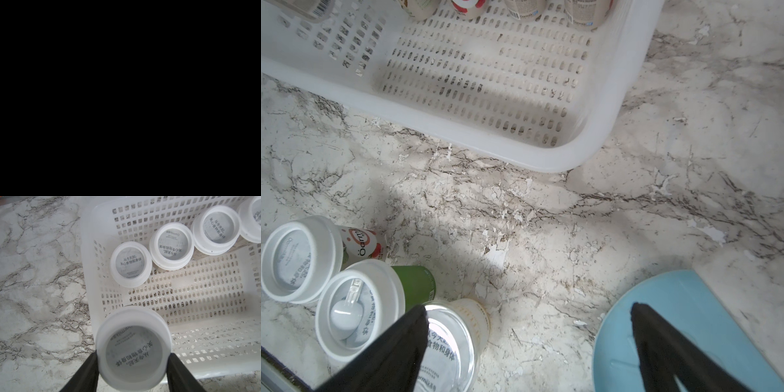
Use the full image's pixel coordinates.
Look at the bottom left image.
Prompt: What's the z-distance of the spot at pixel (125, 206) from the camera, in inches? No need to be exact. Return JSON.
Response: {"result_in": 7}

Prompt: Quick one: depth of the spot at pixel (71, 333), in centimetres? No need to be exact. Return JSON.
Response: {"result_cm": 27}

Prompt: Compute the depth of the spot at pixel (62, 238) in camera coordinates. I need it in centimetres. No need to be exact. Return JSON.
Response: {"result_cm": 28}

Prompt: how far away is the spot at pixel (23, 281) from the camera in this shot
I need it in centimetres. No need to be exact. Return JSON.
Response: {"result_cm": 28}

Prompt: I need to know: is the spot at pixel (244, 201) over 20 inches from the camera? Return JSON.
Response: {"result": false}

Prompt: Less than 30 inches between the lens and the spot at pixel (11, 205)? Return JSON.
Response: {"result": true}

